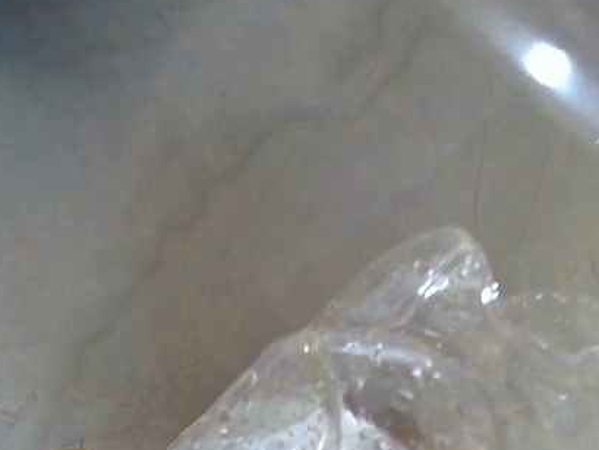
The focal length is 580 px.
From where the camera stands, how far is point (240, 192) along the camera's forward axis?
91mm

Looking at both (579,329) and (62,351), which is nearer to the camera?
(579,329)

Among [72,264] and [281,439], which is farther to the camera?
[72,264]

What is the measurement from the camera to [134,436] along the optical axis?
114mm

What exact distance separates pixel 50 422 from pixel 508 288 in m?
0.092

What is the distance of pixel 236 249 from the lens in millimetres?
95

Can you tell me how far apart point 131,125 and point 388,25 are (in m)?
0.041

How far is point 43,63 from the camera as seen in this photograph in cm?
8.9

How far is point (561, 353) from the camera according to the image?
86mm

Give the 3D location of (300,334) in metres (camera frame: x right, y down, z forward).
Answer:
(0.000, 0.019, 0.097)

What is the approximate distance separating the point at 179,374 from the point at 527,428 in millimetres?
62

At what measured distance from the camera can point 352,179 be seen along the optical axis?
0.284ft

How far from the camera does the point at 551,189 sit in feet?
0.269

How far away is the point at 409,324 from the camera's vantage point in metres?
0.085

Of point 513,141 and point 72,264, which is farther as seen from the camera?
point 72,264

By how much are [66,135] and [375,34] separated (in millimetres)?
49

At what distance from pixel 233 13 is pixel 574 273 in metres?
0.063

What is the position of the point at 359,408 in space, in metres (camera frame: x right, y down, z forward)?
(0.009, 0.026, 0.080)

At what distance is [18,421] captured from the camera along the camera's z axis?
11.8 cm

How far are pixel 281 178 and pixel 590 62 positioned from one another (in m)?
0.046

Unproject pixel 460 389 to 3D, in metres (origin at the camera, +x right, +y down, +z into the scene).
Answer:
(0.023, 0.024, 0.080)
